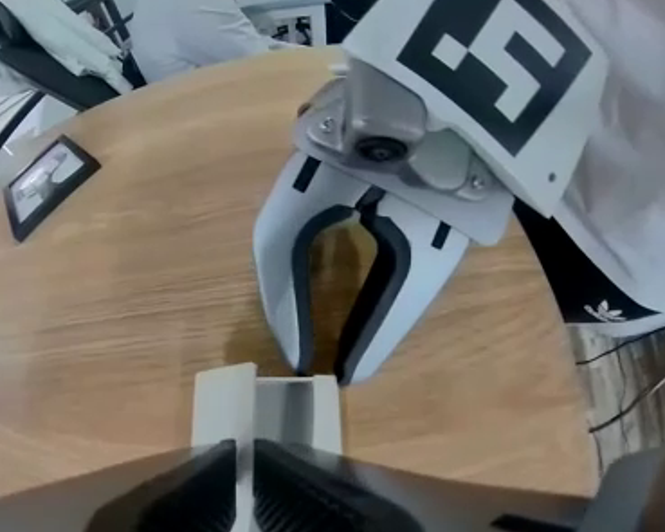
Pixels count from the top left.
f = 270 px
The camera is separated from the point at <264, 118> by 32.6 cm.
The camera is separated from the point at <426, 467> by 15.7 cm.
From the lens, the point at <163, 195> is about 25.6 cm away.
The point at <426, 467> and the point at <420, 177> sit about 17.1 cm from each other.
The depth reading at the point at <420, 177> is 11.9 cm.
